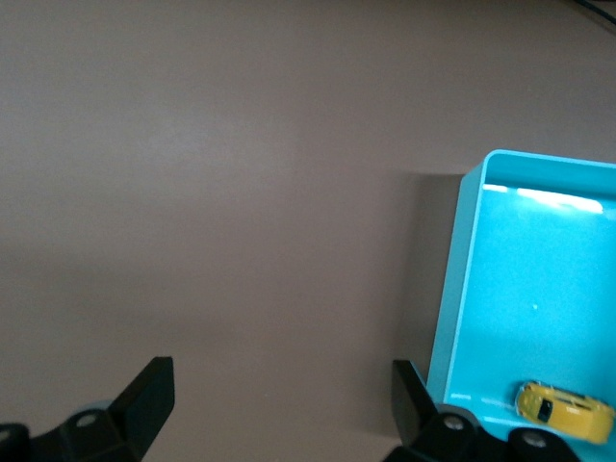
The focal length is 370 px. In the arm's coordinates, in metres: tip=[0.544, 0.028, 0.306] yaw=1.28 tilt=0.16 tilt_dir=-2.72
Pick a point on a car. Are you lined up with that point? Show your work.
Car: at (564, 410)
Where the gripper would land: (324, 279)
Offset right in the image ≈ 0.274 m
Offset up in the image ≈ -0.145 m
Image right, in the arm's axes = (cos(yaw), sin(yaw)) = (cos(1.28), sin(1.28)) = (0.287, 0.958)
Image up, in the arm's axes = (-sin(yaw), cos(yaw)) = (-0.958, 0.287)
Move = offset right * image right + offset up * image up = 0.274 * (0.287, 0.958) + (-0.145) * (-0.958, 0.287) = (0.218, 0.221) m
Target = tip + move = (0.544, 0.028) + (0.218, 0.221) = (0.762, 0.249) m
Length of the move = sqrt(0.218^2 + 0.221^2) = 0.310 m
Lined up (within 0.02 m)? 0.310 >= 0.02, so no
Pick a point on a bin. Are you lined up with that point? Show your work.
Bin: at (463, 289)
Where the gripper would land: (324, 279)
Offset right in the image ≈ 0.143 m
Offset up in the image ≈ 0.002 m
Image right, in the arm's axes = (cos(yaw), sin(yaw)) = (cos(1.28), sin(1.28)) = (0.287, 0.958)
Image up, in the arm's axes = (-sin(yaw), cos(yaw)) = (-0.958, 0.287)
Move = offset right * image right + offset up * image up = 0.143 * (0.287, 0.958) + 0.002 * (-0.958, 0.287) = (0.039, 0.138) m
Target = tip + move = (0.544, 0.028) + (0.039, 0.138) = (0.583, 0.166) m
Length of the move = sqrt(0.039^2 + 0.138^2) = 0.143 m
Lined up (within 0.02 m)? 0.143 >= 0.02, so no
